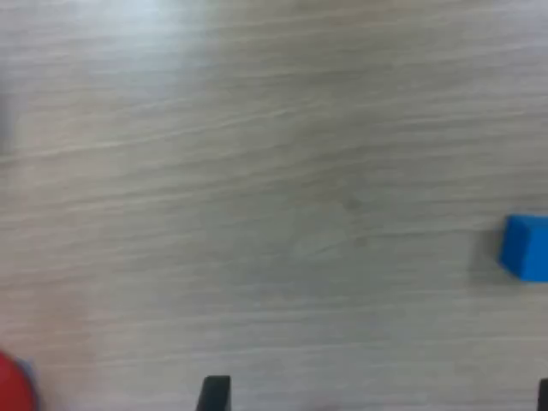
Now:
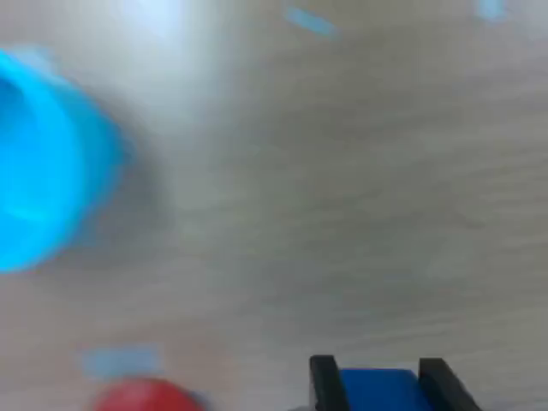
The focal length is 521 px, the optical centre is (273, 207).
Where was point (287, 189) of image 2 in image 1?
[157, 149]
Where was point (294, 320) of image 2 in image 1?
[160, 297]
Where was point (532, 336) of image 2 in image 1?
[416, 335]
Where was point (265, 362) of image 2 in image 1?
[125, 340]
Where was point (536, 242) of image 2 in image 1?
[428, 234]
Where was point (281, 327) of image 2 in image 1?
[144, 303]
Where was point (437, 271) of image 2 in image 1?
[319, 256]
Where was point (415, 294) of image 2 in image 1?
[294, 279]
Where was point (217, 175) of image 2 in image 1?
[77, 124]
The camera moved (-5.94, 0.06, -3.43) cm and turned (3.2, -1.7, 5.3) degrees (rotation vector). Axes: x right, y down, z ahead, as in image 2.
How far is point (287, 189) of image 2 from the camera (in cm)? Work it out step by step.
Match in image 1: (157, 149)
Lens distortion: small
Without the rotation = (157, 149) rotated by (-3.2, 1.7, -5.3) degrees = (170, 189)
Parallax in x = 170 − 287 = -117 px
Pixels from centre = 170 − 273 = -103 px
Depth = (focal length × move right − pixels from centre × move ahead) / parallax = (521 × (-5.94) − (-103) × (-3.43)) / (-117) = (-3094.74 − 353.29) / (-117) = -3448.03 / (-117) = 29.5 cm
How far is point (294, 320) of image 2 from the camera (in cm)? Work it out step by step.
Match in image 1: (160, 297)
Lens distortion: small
Without the rotation = (160, 297) rotated by (-3.2, 1.7, -5.3) degrees = (185, 336)
Parallax in x = 185 − 294 = -109 px
Pixels from centre = 185 − 273 = -88 px
Depth = (focal length × move right − pixels from centre × move ahead) / parallax = (521 × (-5.94) − (-88) × (-3.43)) / (-109) = (-3094.74 − 301.84) / (-109) = -3396.58 / (-109) = 31.2 cm
